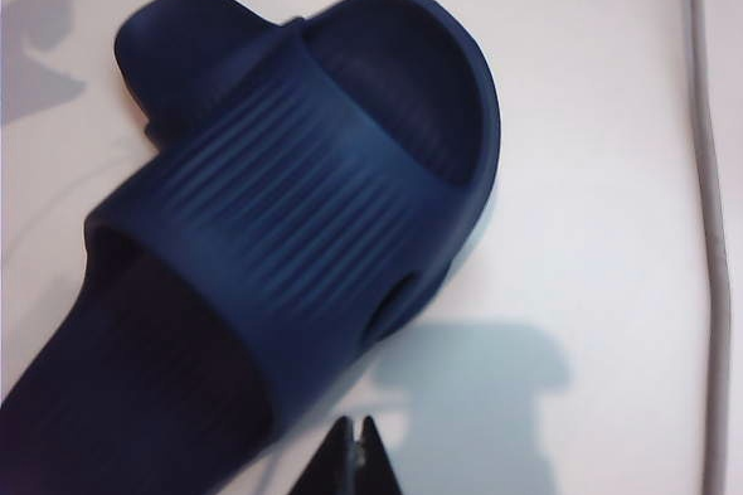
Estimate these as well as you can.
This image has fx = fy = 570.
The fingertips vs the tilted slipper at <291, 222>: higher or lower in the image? Lower.
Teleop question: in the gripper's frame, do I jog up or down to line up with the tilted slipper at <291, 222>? Down.
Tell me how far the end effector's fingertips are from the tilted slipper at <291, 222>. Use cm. Around 10.8cm.
